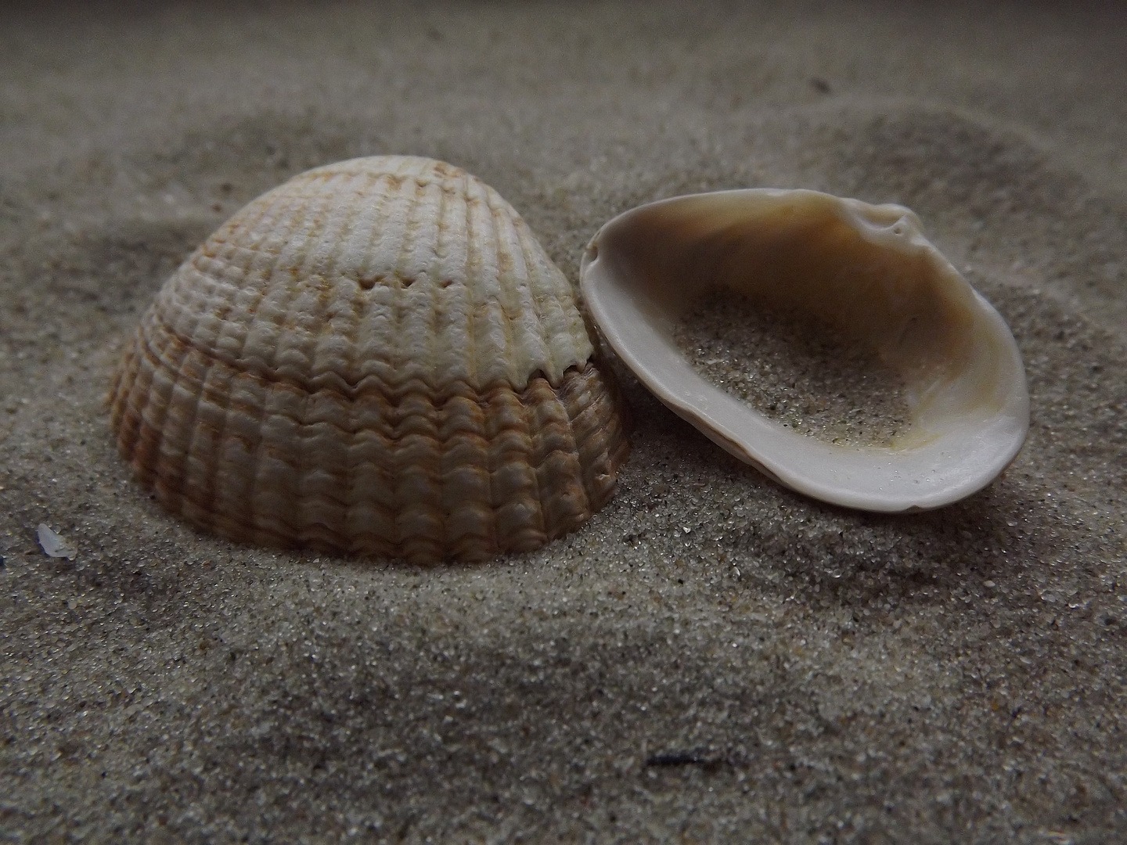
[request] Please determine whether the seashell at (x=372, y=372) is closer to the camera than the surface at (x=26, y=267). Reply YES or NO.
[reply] YES.
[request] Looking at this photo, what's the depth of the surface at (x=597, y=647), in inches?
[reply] 2.4
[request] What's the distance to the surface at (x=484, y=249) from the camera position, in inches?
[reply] 2.6
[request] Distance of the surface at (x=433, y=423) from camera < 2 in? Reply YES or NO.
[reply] NO.
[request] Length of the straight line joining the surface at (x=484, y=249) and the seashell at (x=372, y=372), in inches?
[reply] 0.5
